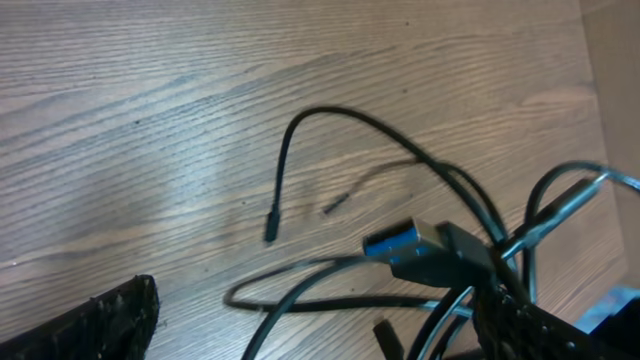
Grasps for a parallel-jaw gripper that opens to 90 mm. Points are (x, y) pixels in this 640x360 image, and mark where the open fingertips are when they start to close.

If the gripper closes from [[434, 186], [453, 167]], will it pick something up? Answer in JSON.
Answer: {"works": true}

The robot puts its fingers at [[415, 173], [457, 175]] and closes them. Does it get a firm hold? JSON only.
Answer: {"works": true}

